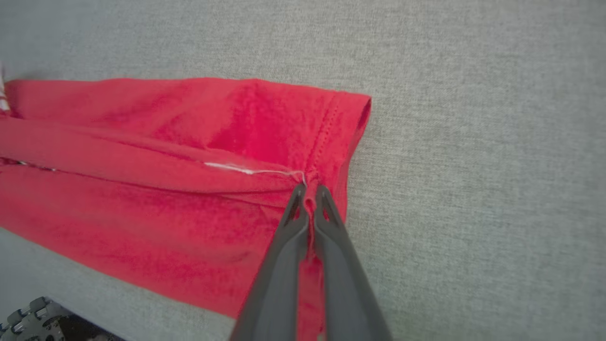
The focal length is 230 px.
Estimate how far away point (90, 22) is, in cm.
21.1
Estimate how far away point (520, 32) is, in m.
0.124
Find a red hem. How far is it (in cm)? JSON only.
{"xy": [347, 128], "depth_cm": 11.5}
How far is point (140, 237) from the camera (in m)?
0.139
